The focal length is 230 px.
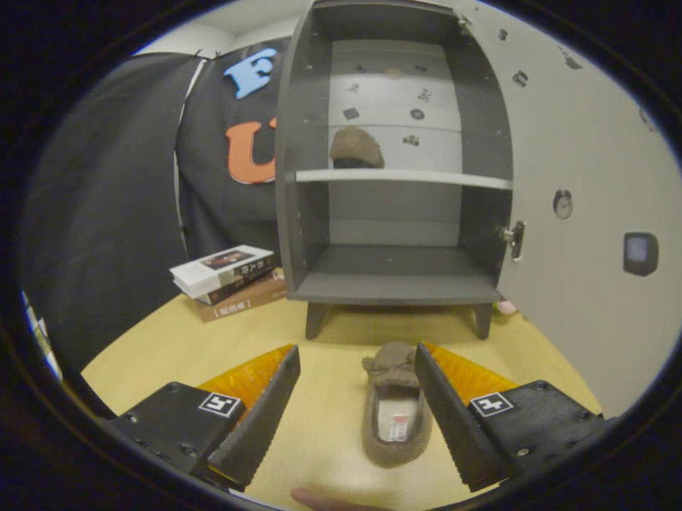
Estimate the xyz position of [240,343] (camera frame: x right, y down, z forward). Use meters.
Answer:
(-0.198, 0.195, 0.382)

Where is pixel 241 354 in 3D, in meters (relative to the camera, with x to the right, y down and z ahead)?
(-0.184, 0.206, 0.352)

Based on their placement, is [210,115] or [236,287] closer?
[236,287]

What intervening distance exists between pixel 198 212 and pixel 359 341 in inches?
33.48

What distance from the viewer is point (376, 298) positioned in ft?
1.102

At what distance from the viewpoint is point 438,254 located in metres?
0.501

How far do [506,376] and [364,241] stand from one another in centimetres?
50.3

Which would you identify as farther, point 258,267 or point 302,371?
point 258,267

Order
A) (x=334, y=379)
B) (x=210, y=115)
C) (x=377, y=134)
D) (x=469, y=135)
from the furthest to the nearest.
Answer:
(x=210, y=115) → (x=377, y=134) → (x=469, y=135) → (x=334, y=379)

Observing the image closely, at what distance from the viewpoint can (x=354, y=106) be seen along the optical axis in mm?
471

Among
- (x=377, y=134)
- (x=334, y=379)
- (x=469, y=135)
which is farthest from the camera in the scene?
(x=377, y=134)

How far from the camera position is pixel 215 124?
700 mm

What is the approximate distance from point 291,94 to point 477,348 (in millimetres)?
612

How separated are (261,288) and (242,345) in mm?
191

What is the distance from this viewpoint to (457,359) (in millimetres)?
111

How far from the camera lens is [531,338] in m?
0.329

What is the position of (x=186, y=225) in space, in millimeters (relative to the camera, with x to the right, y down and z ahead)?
(-693, -155, 841)

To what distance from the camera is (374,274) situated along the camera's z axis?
417 millimetres

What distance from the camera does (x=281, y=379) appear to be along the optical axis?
107mm

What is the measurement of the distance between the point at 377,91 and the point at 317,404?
0.777m

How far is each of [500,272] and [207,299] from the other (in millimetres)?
602

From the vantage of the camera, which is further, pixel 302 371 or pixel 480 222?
pixel 480 222

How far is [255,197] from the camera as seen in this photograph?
787 millimetres
